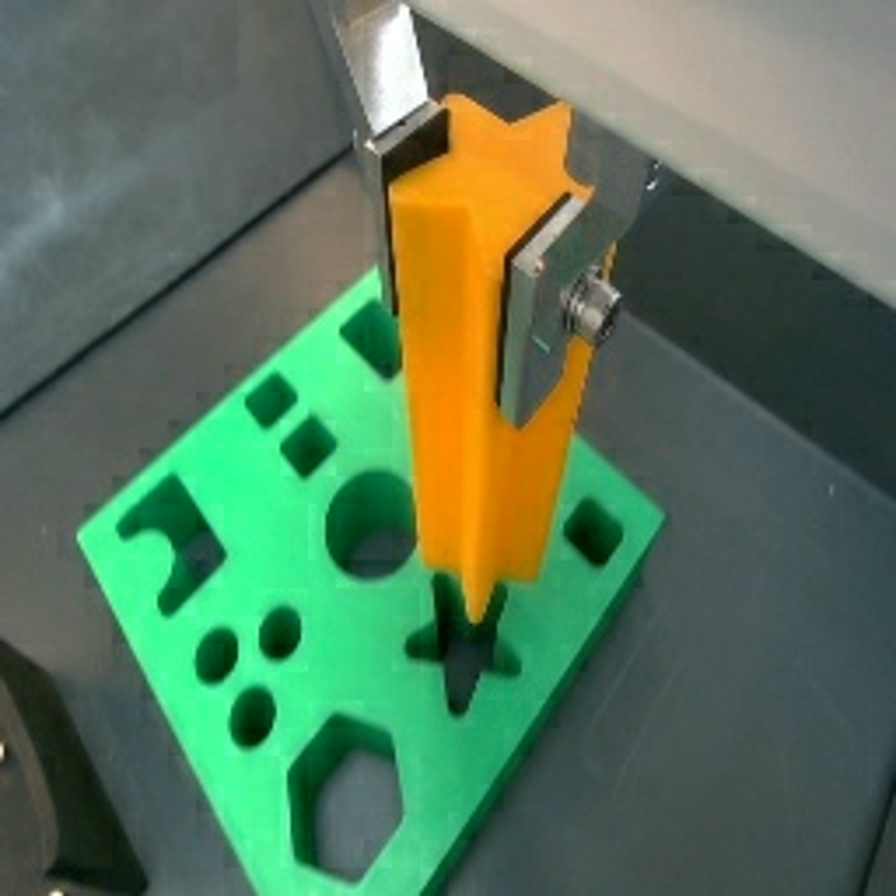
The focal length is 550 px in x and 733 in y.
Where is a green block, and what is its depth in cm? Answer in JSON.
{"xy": [236, 572], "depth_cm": 28.5}
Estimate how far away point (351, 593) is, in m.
0.277
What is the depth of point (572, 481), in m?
0.301
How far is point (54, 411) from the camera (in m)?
0.402
